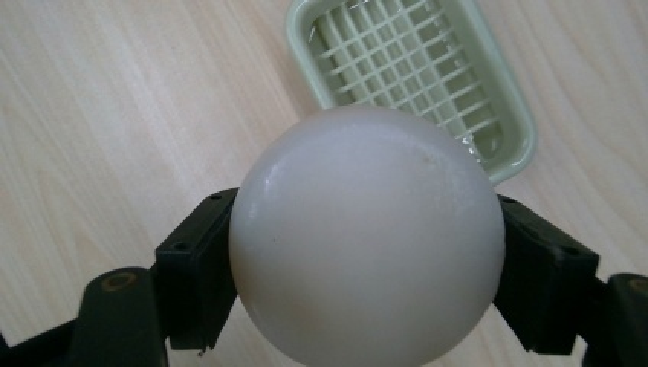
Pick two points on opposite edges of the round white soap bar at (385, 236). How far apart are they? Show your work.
True span ≈ 6.4 cm
Edges: (230, 236), (503, 236)
Span in pixels = 503 − 230 = 273 px
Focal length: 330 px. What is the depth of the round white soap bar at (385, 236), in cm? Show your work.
Distance from the camera = focal length × true span / span in pixels = 330 × 6.4 / 273 = 7.7 cm
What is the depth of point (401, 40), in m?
0.17
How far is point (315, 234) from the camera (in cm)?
7.2
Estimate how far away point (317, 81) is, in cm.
15.3
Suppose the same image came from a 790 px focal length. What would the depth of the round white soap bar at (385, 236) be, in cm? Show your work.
Distance from the camera = focal length × true span / span in pixels = 790 × 6.4 / 273 = 18.5 cm
